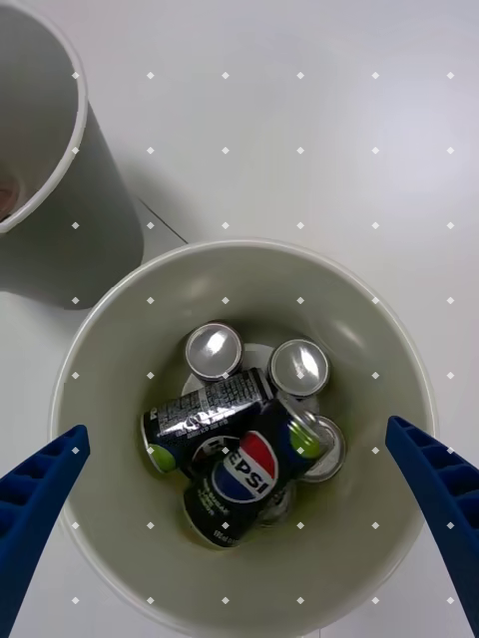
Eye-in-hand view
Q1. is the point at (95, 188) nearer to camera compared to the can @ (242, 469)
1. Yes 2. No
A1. 2.

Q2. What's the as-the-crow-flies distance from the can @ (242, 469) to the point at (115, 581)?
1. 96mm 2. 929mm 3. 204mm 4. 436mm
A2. 1.

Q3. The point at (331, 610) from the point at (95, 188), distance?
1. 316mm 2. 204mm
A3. 1.

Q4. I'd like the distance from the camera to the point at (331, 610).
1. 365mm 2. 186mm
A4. 2.

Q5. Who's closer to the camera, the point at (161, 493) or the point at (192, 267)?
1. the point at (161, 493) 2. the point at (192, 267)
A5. 2.

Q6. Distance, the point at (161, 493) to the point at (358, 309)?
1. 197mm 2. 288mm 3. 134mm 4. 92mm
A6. 1.

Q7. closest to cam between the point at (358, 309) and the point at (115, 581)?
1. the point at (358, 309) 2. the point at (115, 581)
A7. 2.

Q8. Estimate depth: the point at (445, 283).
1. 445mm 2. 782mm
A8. 1.

